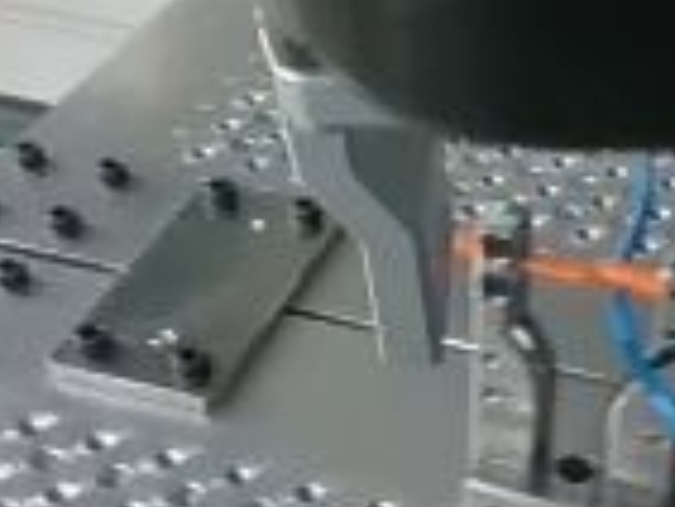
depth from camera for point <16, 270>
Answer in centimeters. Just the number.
46.5
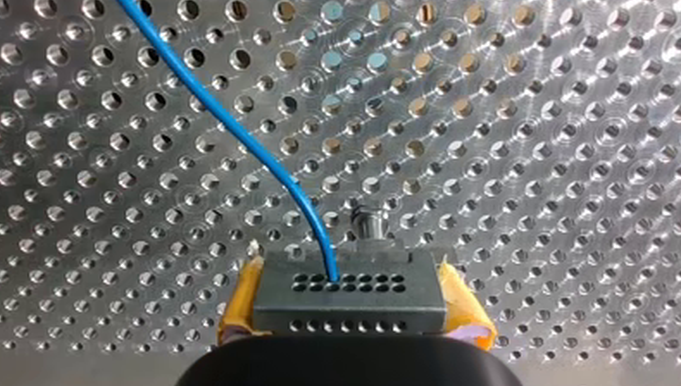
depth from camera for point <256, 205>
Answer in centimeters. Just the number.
26.3
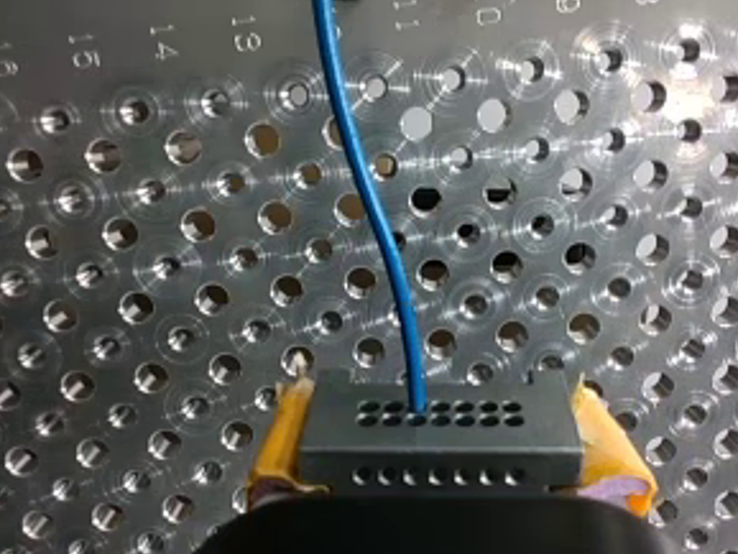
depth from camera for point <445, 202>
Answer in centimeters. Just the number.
20.3
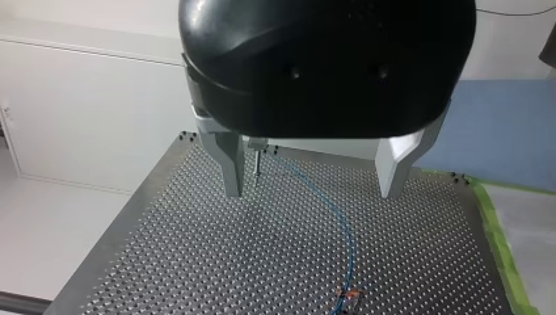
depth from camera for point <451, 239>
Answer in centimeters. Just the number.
88.0
